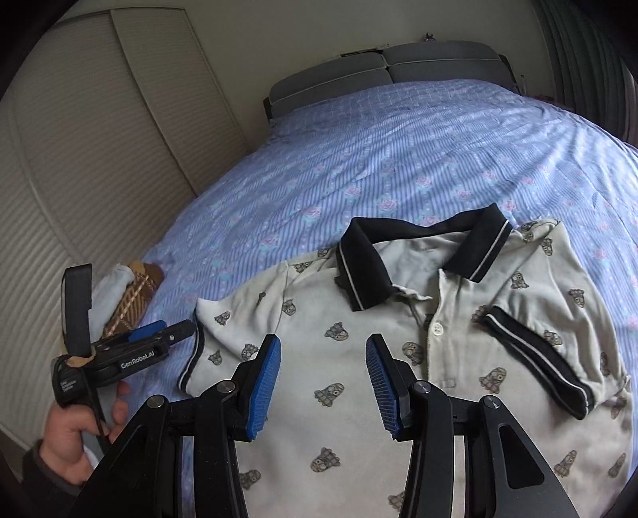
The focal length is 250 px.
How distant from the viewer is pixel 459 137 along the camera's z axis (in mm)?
396

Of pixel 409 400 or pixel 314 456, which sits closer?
pixel 409 400

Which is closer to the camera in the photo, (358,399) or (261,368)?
(261,368)

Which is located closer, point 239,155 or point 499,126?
point 499,126

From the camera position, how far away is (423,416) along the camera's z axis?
0.06 metres

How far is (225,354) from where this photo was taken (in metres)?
0.23

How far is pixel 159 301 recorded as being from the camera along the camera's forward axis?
14.28 inches

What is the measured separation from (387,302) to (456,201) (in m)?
0.17

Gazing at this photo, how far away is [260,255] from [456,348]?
9.75 inches

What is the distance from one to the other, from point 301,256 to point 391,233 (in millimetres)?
104

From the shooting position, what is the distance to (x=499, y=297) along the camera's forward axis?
6.44 inches

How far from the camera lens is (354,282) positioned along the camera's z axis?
22.8cm

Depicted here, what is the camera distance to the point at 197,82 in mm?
1326

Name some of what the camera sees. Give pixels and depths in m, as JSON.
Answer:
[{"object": "headboard", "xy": [382, 76], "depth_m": 1.184}, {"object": "button placket", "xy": [438, 329], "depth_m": 0.172}, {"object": "polo shirt", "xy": [358, 399], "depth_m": 0.164}]

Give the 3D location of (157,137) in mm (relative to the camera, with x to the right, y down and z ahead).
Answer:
(-1030, -854, 1096)

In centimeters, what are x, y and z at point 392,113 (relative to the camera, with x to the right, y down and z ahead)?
(25.2, -58.0, 72.1)

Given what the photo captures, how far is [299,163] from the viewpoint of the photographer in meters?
0.56

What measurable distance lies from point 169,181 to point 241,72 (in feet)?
3.96
